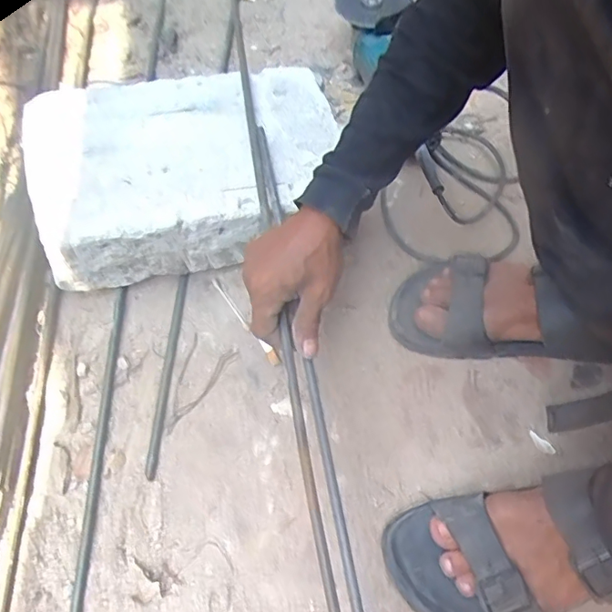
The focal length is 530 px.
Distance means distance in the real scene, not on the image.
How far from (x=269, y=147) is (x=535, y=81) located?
0.29m

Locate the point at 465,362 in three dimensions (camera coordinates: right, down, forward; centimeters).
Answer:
(16.9, 5.9, 55.8)

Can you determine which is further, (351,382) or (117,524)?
(351,382)

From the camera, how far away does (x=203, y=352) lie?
55.4 cm

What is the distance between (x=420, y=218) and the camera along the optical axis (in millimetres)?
633

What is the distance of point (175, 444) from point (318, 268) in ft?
0.76

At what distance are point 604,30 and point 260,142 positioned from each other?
349 millimetres

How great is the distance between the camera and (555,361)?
562 mm

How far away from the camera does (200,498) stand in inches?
19.29

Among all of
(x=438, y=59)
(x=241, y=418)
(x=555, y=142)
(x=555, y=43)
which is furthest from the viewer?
(x=241, y=418)

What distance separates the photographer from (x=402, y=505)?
49.4cm

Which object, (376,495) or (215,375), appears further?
(215,375)

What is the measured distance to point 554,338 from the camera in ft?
1.70

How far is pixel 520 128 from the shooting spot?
1.189ft

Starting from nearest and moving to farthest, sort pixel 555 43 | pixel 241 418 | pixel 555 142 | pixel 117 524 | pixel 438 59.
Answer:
pixel 555 43
pixel 555 142
pixel 438 59
pixel 117 524
pixel 241 418

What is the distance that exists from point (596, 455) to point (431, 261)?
259 mm

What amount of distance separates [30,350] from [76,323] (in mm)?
52

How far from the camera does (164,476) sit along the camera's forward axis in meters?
0.50

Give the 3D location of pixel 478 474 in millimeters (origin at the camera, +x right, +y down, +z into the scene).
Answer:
(167, 162, 509)

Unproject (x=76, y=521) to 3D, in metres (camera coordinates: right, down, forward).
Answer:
(-0.207, 0.194, 0.474)

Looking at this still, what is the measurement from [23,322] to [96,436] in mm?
143

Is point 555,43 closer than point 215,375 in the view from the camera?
Yes

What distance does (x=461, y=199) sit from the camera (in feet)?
2.16
